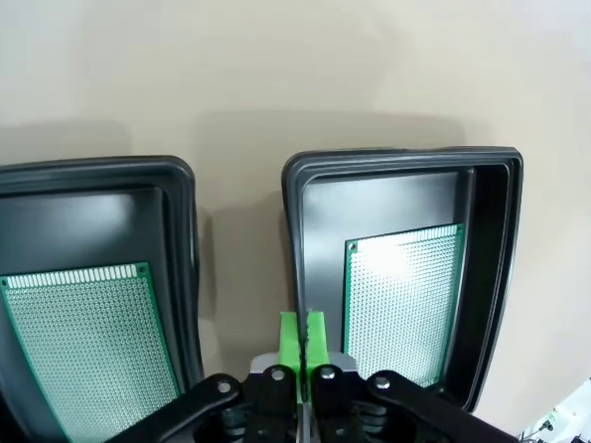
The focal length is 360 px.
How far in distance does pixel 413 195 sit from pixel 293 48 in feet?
0.288

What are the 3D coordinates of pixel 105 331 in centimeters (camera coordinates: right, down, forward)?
(-9.0, 5.2, 14.8)

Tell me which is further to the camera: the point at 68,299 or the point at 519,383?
the point at 519,383

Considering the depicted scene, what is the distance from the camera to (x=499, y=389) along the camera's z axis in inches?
10.63

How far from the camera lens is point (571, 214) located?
24.5 cm

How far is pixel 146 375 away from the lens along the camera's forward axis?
0.160 meters

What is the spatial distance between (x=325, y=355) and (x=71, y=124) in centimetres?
13.6

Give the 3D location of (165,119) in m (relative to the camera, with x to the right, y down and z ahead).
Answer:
(-0.054, -0.042, 0.138)

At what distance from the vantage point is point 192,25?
13.1 cm

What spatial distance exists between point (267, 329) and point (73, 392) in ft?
0.372

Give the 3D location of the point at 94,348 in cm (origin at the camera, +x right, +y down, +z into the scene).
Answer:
(-9.8, 6.1, 14.8)

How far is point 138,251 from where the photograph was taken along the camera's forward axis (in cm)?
14.5

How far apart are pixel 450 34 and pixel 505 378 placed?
291mm

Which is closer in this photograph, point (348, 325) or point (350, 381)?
point (350, 381)

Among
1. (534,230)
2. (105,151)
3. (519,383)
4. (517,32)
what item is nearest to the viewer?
(105,151)

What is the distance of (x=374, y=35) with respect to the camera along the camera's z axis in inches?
6.14

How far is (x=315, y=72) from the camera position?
0.152 meters

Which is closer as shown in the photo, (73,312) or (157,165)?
(157,165)

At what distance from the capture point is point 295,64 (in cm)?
14.8

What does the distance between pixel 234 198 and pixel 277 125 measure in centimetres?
3.7

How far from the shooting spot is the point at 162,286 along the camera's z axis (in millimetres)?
151

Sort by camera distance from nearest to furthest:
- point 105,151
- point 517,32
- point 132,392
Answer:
point 105,151, point 132,392, point 517,32

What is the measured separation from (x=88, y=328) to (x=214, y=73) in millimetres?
129
